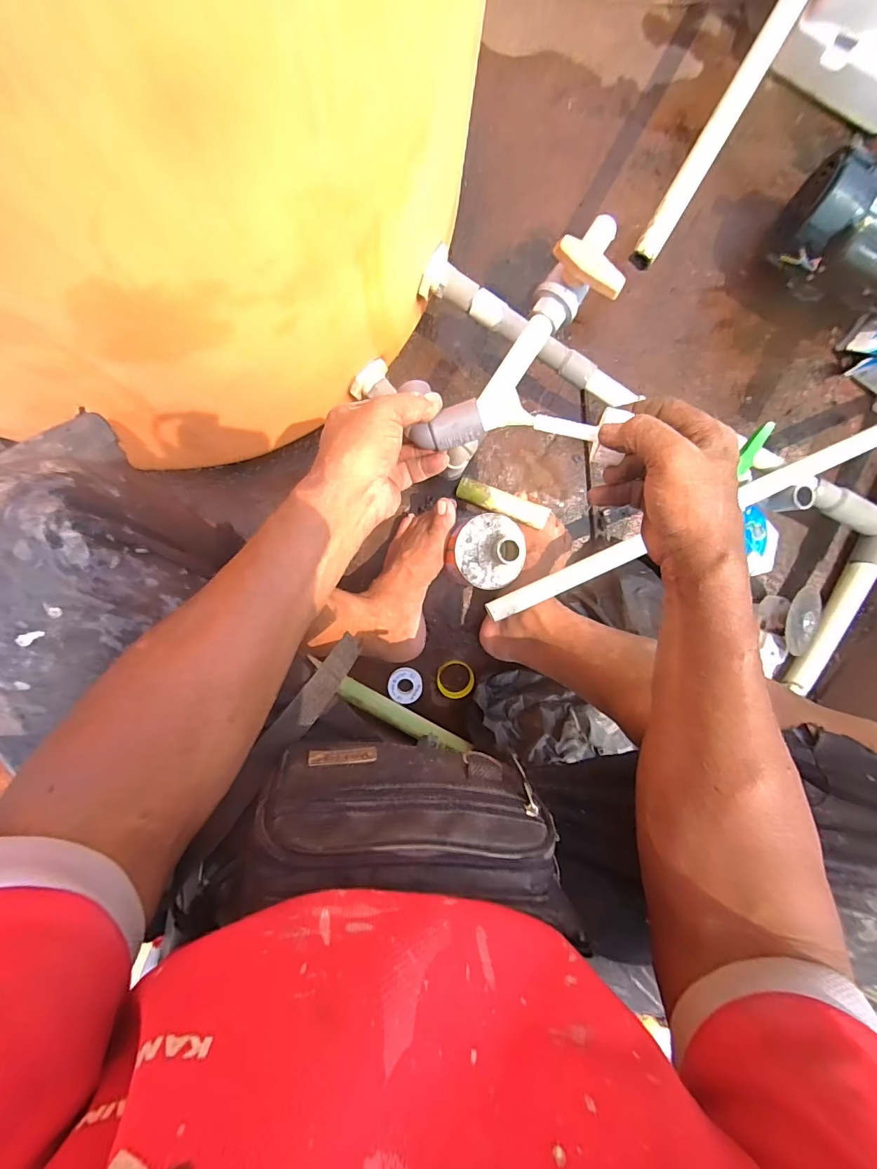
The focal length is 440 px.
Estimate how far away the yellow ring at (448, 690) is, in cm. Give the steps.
Opposite edges: (455, 659), (455, 700)
Physical span: about 6.4 cm
Apparent span = 700 - 659 = 41 px
Distance from the camera = focal length * physical span / apparent span = 440 * 6.4 / 41 = 68.7 cm
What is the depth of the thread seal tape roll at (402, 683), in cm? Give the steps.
Opposite edges: (405, 666), (405, 705)
Physical span: about 6.1 cm
Apparent span = 705 - 666 = 39 px
Distance from the camera = focal length * physical span / apparent span = 440 * 6.1 / 39 = 68.8 cm
